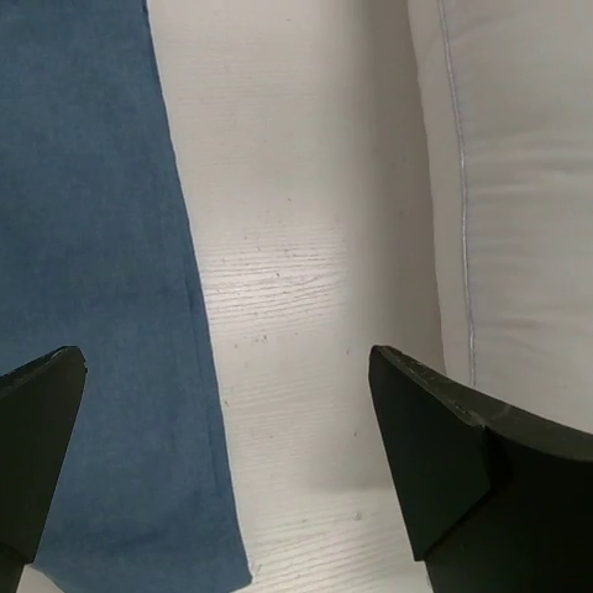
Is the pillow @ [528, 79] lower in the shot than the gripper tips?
no
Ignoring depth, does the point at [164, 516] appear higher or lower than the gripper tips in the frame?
lower
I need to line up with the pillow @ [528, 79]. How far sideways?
17.6 cm to the right
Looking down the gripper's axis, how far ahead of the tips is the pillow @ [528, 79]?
19.8 cm
